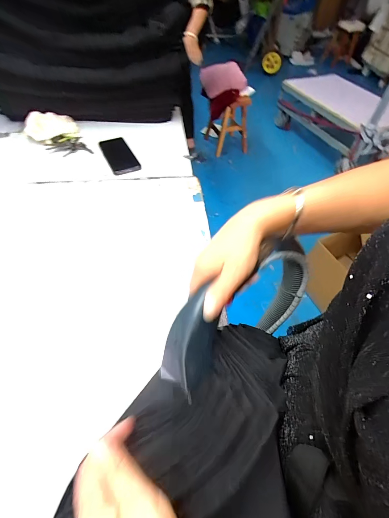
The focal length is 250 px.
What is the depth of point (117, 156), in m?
0.680
